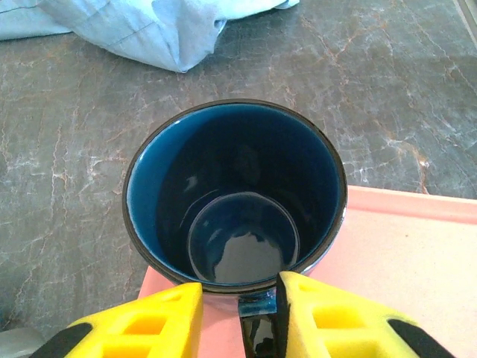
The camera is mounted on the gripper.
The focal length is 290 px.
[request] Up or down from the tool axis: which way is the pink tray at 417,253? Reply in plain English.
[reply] In the gripper's frame, the vertical direction toward the pink tray at 417,253 is down.
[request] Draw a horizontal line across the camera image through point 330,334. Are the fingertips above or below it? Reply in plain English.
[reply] In the camera image, the fingertips are above point 330,334.
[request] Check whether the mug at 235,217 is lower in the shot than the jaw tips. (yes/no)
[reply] No.
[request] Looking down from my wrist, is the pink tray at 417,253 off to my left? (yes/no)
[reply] No
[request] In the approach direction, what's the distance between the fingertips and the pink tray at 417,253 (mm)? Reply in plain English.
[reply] In the pointing direction, the distance still to close between the jaws and the pink tray at 417,253 is 74 mm.
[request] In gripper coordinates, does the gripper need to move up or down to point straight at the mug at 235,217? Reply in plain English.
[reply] To aim directly at the mug at 235,217, the end effector must shift, in its own frame, down.
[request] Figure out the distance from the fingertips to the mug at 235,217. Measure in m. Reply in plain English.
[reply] From the end effector fingertips to the mug at 235,217 it is 0.093 m.
